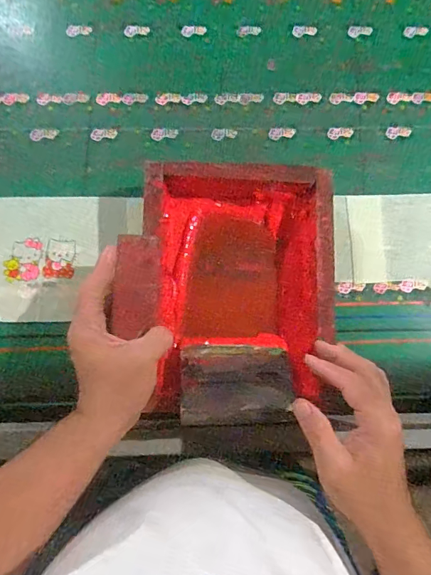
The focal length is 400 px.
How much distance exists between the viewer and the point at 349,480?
12.91 inches

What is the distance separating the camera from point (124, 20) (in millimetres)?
567

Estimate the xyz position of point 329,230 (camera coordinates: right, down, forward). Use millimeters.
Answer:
(127, -63, 446)

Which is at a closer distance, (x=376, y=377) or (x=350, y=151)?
(x=376, y=377)

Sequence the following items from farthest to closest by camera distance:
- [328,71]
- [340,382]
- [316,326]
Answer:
1. [328,71]
2. [316,326]
3. [340,382]

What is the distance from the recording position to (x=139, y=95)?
0.540 metres

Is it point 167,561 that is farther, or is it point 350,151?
point 350,151

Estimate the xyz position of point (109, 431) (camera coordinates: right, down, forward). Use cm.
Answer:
(-10.0, 13.5, 38.0)

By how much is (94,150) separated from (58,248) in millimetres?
135

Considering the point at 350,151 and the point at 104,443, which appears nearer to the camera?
the point at 104,443

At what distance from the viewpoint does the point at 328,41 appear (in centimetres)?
56.0

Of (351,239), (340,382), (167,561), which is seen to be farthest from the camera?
(351,239)

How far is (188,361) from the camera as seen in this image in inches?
16.56

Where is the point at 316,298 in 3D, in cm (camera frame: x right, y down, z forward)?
(11.1, 1.2, 43.8)

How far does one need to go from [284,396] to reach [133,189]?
0.314 meters

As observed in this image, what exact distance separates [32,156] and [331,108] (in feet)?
1.286

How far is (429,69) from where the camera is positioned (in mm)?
559

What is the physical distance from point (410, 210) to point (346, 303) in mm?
149

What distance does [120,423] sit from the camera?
1.254ft

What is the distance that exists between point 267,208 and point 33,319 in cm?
30.1

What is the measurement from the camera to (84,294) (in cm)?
38.9

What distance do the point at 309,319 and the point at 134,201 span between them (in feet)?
0.829

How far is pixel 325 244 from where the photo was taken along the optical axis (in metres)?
0.444
